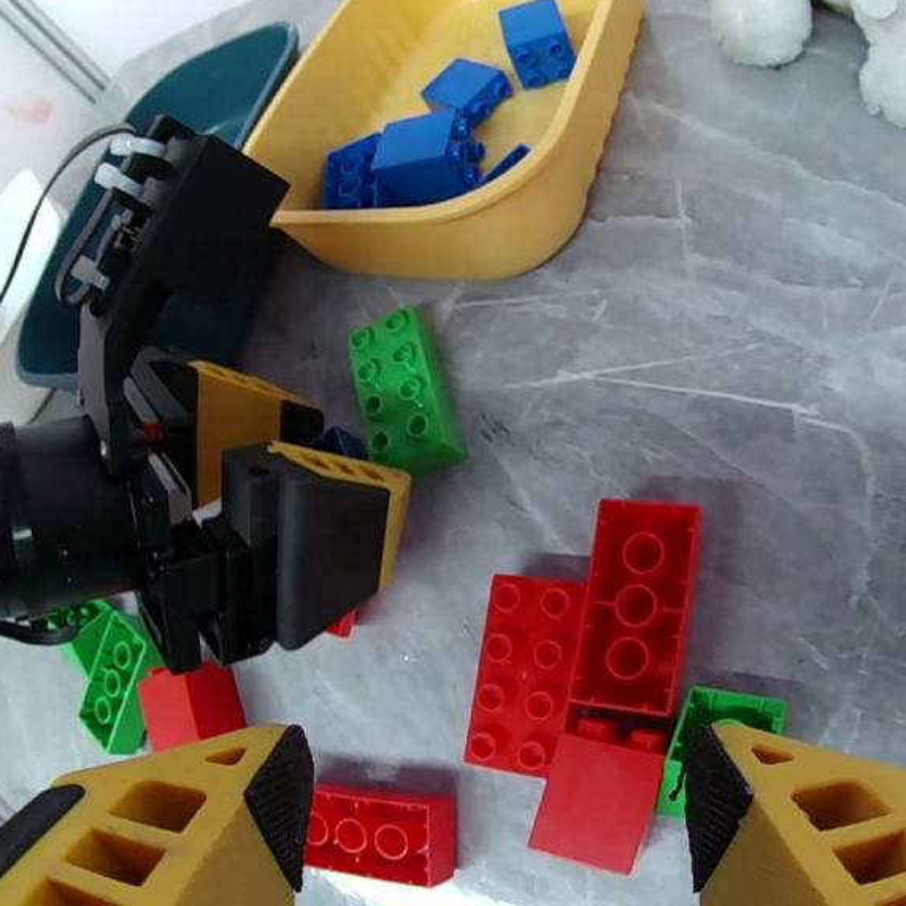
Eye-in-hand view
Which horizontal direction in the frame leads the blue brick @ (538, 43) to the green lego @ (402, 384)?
left

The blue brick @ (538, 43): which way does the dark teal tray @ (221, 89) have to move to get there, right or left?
right

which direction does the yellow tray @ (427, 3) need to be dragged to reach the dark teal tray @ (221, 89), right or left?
left

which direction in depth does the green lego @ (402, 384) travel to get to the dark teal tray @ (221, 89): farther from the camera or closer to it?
farther

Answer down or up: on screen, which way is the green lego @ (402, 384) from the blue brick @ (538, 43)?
down

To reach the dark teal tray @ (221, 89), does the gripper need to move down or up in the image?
up

